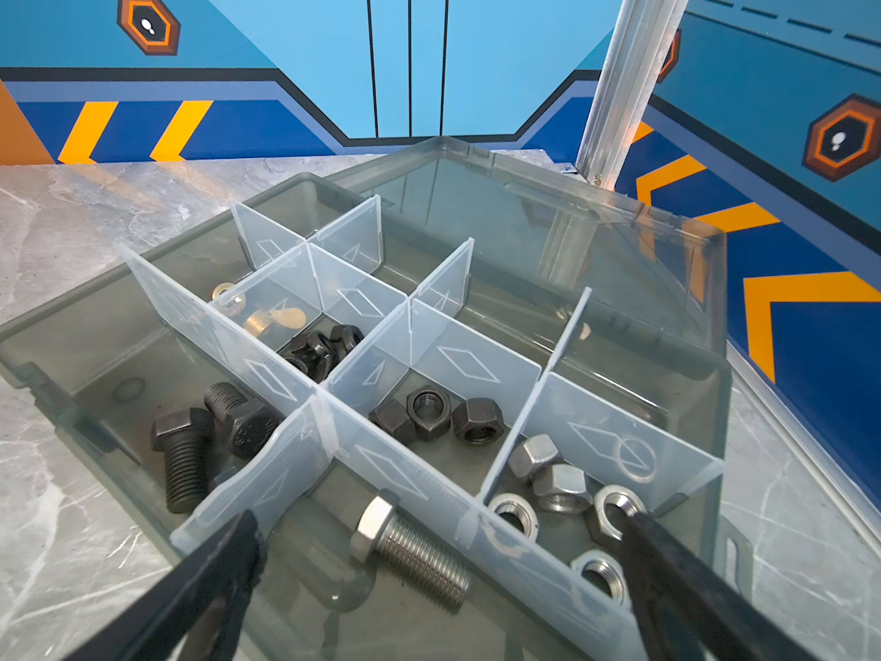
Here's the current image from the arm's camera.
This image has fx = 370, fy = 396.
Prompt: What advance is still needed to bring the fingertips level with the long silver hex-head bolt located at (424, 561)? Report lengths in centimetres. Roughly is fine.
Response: 3 centimetres.

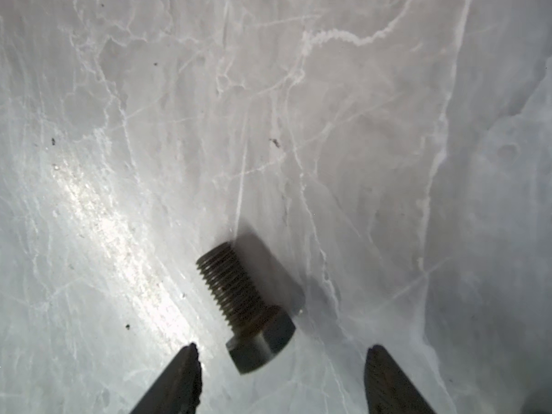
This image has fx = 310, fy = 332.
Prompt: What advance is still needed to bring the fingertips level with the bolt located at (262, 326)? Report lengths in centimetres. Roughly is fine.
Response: 1 centimetre.

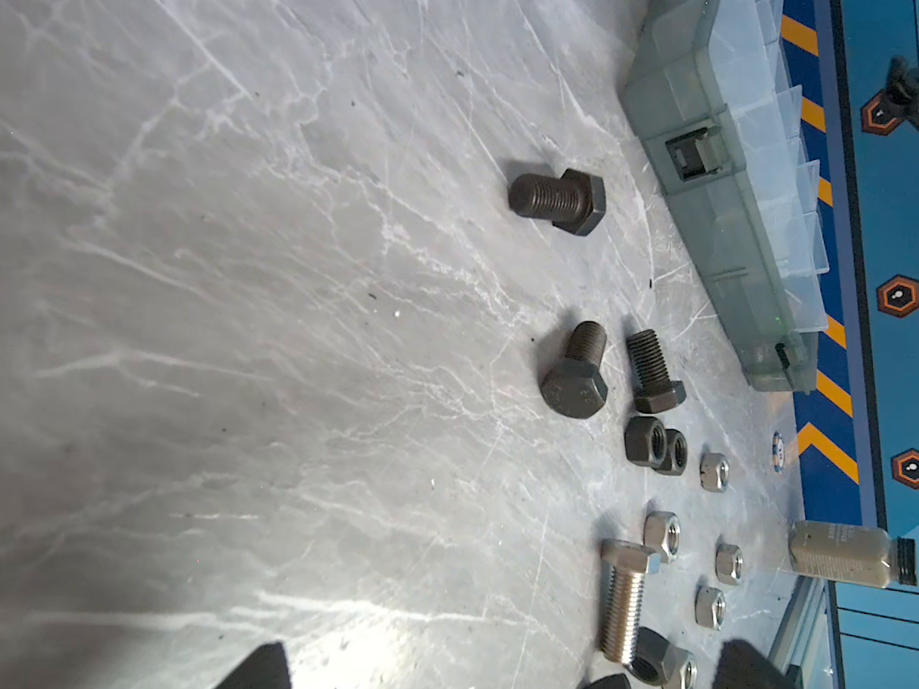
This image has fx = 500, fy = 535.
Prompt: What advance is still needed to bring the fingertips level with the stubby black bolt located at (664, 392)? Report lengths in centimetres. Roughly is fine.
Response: 17 centimetres.

